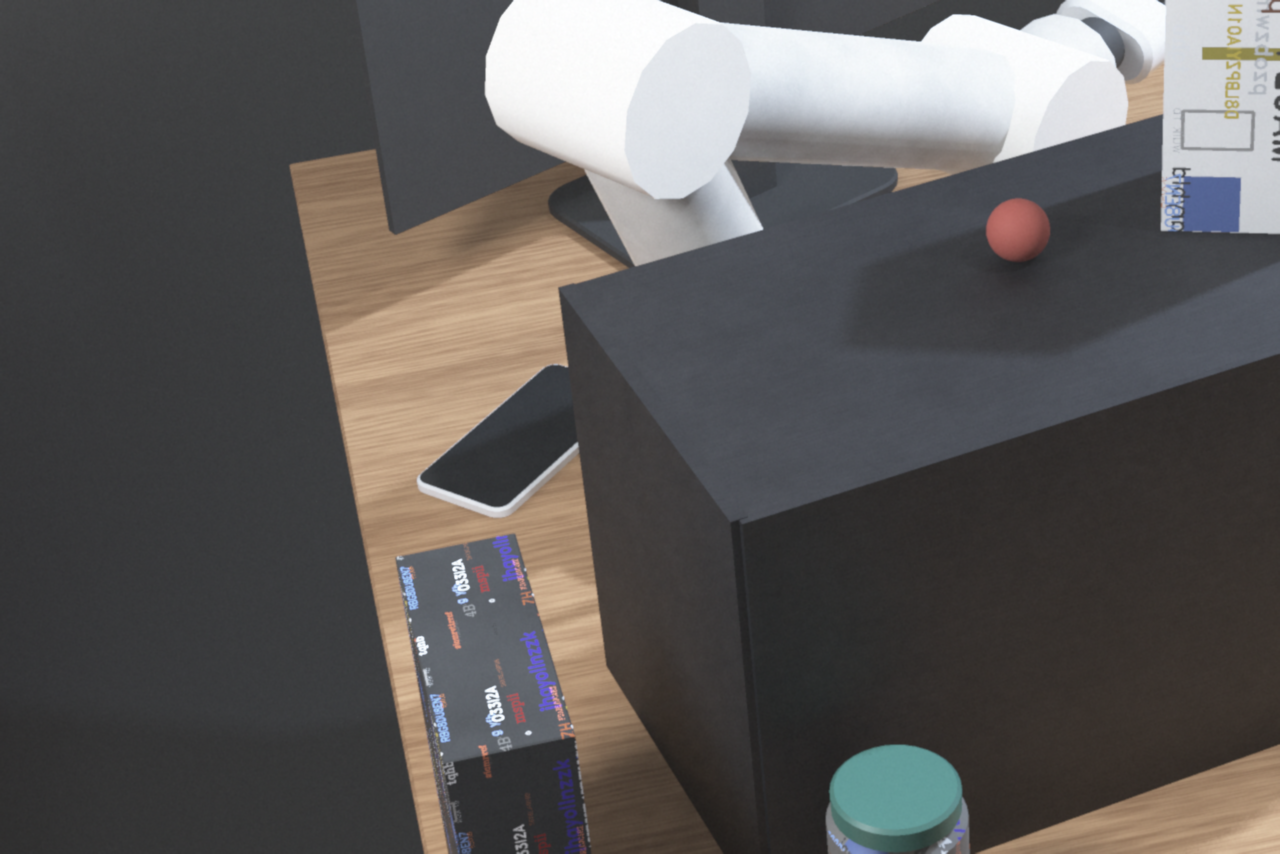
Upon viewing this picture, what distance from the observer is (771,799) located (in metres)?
1.404

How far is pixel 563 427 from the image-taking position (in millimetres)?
1823

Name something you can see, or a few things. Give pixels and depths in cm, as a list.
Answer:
- phone (509, 449): 180.8 cm
- jar (897, 804): 134.0 cm

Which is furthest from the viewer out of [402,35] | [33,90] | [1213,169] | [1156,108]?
[33,90]

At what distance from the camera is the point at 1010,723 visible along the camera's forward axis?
1440mm

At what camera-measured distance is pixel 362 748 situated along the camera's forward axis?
9.156ft

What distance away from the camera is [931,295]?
1.446 meters

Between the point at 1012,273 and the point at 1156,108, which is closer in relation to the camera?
the point at 1012,273

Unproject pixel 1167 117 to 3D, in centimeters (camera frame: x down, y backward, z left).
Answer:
(-15.9, -143.6, -27.1)

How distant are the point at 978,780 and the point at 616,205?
38.5 centimetres

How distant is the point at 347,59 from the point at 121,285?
61.8cm

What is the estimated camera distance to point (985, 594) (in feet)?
4.545

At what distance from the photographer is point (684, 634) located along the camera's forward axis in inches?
56.82

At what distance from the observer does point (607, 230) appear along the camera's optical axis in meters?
2.016

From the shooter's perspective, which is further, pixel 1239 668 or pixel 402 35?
pixel 402 35

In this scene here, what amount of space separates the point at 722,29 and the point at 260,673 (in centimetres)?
152.8

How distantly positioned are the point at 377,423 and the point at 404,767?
96.5cm

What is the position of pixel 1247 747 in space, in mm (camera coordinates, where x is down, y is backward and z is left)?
(174, -1520, -330)
